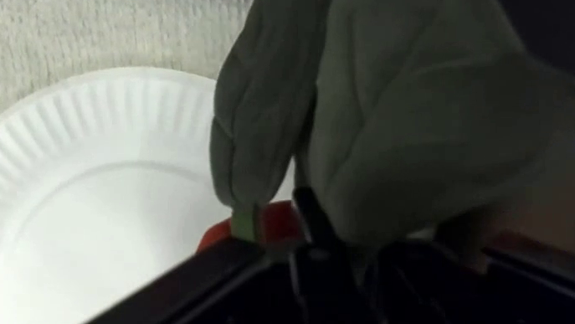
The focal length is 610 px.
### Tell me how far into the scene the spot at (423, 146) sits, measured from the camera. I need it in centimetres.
About 12.8 centimetres.

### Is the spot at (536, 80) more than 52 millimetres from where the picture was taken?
yes

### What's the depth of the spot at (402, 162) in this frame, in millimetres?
It's about 128 millimetres away.

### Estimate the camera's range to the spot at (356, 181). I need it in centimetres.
Depth: 13.1 centimetres.

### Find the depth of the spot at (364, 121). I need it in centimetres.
It's 13.1 centimetres away.

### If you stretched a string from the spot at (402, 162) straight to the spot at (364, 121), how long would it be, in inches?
~0.5 inches

